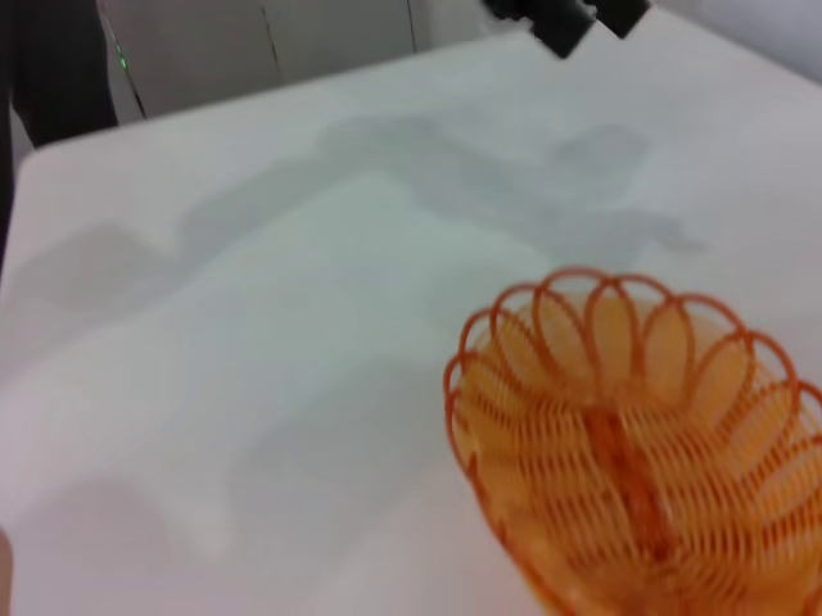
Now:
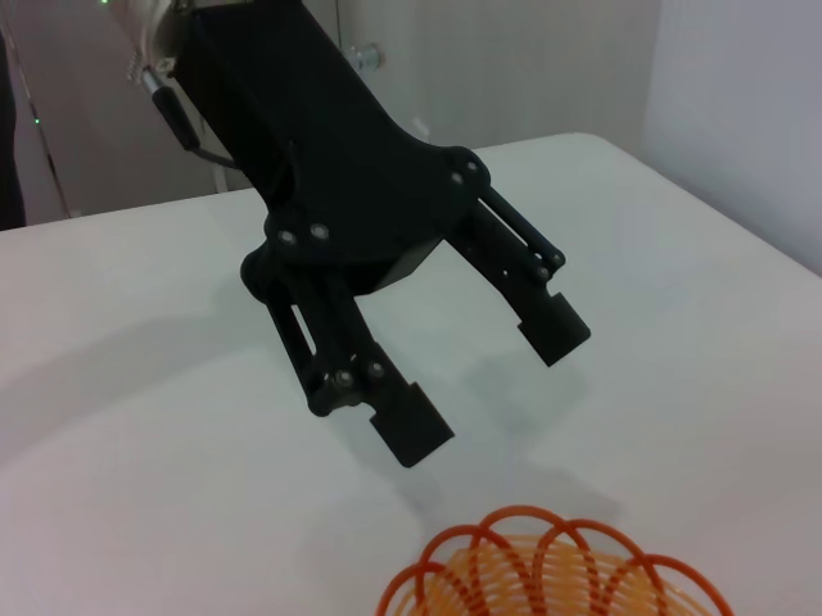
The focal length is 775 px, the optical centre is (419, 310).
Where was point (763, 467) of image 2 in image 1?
[795, 258]
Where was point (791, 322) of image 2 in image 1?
out of view
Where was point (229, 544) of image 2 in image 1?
[340, 334]
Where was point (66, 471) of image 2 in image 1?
[205, 291]
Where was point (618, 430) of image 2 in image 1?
[665, 238]
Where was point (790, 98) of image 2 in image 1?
out of view
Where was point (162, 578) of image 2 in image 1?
[291, 357]
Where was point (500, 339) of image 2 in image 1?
[560, 177]
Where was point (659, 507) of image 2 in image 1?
[699, 292]
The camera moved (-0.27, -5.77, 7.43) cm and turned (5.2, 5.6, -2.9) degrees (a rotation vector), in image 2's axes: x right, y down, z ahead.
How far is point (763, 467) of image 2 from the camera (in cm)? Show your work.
Same point in image 1: (795, 258)
Lens distortion: small
Corrected for the turn = (795, 258) rotated by (-5.2, -5.6, 2.9) degrees = (705, 346)
Parallax in y = 346 - 467 = -121 px
Pixels from centre = 346 - 310 = 36 px
Depth = (focal length * move down - pixels from centre * move ahead) / parallax = (775 * (-5.77) - 36 * 7.43) / (-121) = (-4471.75 - 267.48) / (-121) = -4739.23 / (-121) = 39.2 cm
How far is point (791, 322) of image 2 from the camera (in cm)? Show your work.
Same point in image 1: out of view, so can't triangulate
Depth: about 50.1 cm
